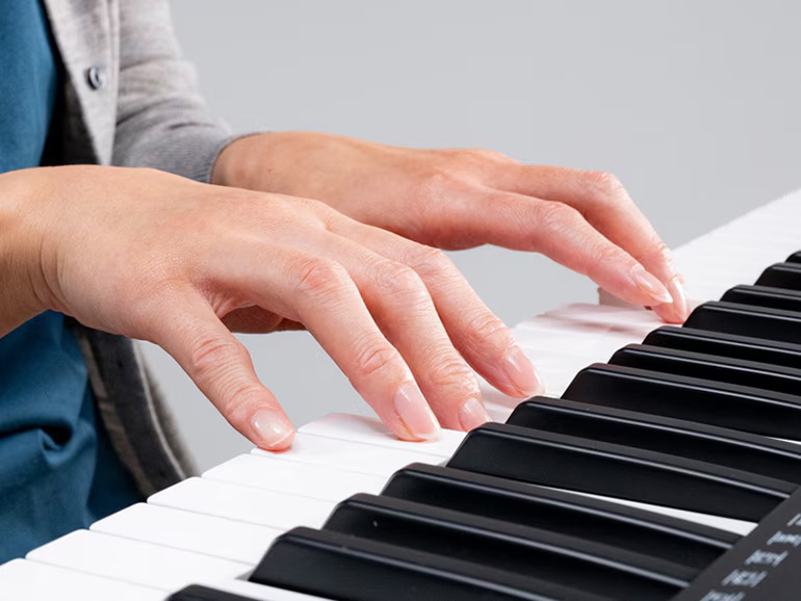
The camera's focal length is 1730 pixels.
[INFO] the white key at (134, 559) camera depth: 40.0 cm.
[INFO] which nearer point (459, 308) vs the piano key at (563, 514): The piano key at (563, 514).
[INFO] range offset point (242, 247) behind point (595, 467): 7.0 cm.
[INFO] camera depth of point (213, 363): 48.8 cm.
